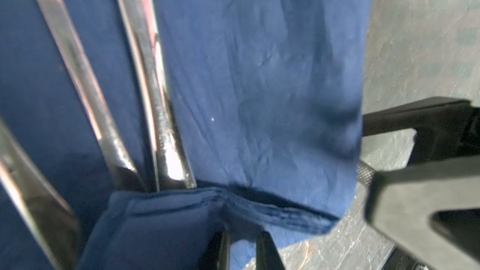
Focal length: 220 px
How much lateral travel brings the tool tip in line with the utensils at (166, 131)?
24 millimetres left.
